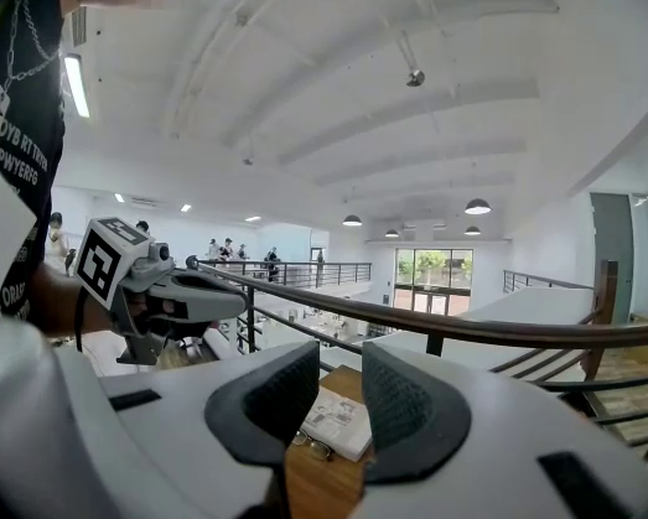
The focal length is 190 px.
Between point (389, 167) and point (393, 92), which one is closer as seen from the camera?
point (393, 92)

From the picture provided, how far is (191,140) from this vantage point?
329.7cm

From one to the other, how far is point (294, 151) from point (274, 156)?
2.132ft

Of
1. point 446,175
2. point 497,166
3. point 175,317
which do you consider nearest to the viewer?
point 175,317

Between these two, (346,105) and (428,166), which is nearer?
(346,105)

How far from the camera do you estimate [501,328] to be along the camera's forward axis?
472 millimetres

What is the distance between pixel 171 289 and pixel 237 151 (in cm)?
527.9

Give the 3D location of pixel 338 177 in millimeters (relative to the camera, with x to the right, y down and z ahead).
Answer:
(432, -2501, 5369)

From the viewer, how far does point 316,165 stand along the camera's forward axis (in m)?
5.05

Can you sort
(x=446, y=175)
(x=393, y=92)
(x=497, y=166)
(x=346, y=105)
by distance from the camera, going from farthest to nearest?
(x=446, y=175), (x=497, y=166), (x=346, y=105), (x=393, y=92)

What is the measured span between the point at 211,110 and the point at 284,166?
8.573ft

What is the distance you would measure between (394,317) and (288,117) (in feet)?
13.10

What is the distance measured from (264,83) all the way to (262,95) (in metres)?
0.29

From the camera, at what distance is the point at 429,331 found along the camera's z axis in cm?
64.0

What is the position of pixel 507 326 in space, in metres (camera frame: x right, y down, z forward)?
(0.637, 0.247, 0.463)

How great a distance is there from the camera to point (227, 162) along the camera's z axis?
450.6cm

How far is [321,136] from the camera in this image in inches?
150.10

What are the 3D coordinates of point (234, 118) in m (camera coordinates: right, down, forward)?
(-1.811, -2.743, 2.954)

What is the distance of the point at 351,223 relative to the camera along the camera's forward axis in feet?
17.40

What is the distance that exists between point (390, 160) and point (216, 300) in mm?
5316

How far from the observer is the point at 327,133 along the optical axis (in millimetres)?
3623

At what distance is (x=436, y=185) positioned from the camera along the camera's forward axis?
15.641 ft

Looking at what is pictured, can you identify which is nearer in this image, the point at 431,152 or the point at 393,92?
the point at 393,92
